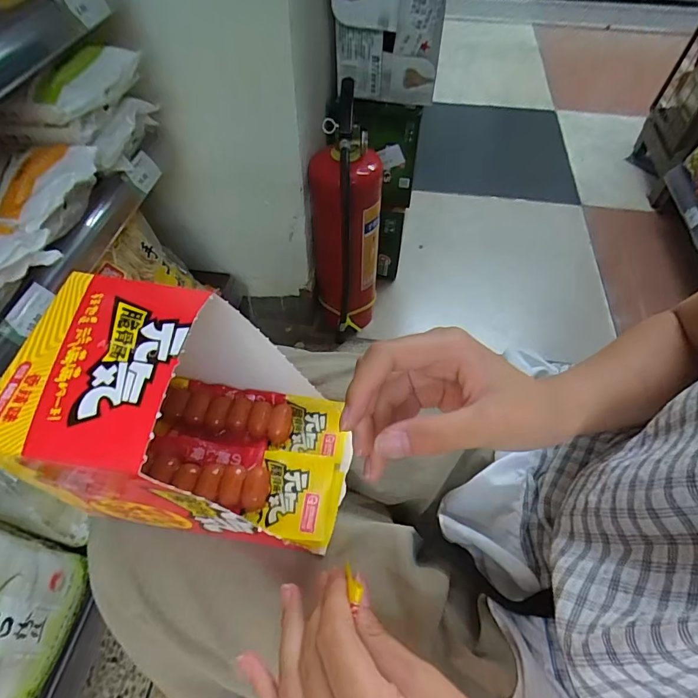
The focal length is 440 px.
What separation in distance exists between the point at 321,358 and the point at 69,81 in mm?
422

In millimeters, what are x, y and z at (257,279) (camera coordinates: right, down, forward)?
(-211, -160, 1008)

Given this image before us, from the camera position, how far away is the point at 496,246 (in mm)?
1393

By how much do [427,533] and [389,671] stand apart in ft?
0.601

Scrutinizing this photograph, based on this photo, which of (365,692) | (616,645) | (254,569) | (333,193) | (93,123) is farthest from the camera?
(333,193)

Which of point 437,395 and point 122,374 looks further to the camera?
point 437,395

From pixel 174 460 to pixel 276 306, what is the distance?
0.790 metres

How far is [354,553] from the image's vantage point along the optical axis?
0.320m

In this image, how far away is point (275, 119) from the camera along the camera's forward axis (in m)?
0.695

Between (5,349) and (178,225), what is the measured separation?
501mm

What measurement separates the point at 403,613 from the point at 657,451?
0.190 m

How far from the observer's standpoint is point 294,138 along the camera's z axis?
72.5cm

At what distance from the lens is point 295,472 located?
0.312 metres

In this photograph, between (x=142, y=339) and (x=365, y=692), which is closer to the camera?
(x=365, y=692)

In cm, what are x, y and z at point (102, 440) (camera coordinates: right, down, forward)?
(-11.4, 4.2, 20.2)

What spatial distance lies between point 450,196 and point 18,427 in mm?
1606

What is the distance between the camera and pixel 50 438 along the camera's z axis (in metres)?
0.201

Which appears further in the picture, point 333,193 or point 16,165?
point 333,193

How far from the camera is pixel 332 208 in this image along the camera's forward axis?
0.855m

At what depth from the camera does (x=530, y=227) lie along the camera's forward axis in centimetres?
140.7

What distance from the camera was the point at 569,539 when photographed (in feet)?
0.905

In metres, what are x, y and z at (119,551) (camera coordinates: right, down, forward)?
(-0.170, 0.149, 0.321)

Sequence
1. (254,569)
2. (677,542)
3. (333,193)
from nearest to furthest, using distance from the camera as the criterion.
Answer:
(677,542)
(254,569)
(333,193)
